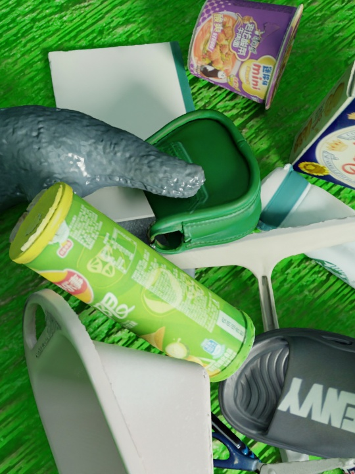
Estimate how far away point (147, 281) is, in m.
0.46
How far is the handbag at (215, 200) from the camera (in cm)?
56.9
